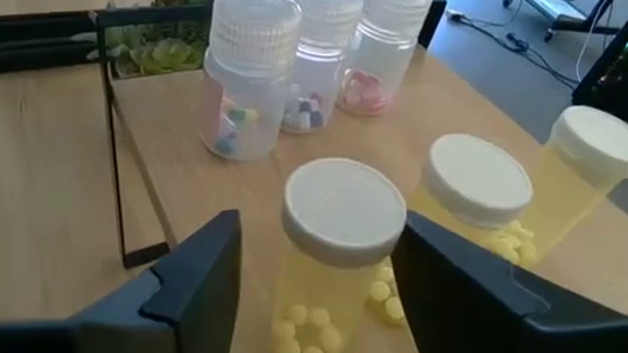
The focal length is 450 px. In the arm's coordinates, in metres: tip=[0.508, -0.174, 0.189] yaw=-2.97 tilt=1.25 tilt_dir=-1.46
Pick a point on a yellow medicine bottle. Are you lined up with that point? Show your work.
Yellow medicine bottle: at (343, 218)
Spot straight below the gripper: (324, 226)
Gap right in the image ≈ 0.000 m
Gap up in the image ≈ -0.010 m
Image right, in the arm's axes = (cos(yaw), sin(yaw)) = (cos(-2.97), sin(-2.97)) = (-0.985, -0.171)
Image up, in the arm's axes = (-sin(yaw), cos(yaw)) = (0.171, -0.985)
Move = gap right × image right + gap up × image up = 0.000 × (-0.985, -0.171) + (-0.010) × (0.171, -0.985) = (-0.002, 0.010) m
Target = tip + move = (0.508, -0.174) + (-0.002, 0.010) = (0.506, -0.164) m
Length of the move = √((-0.002)² + 0.010²) = 0.010 m
Lined up (within 0.02 m)? 0.010 < 0.02, so yes
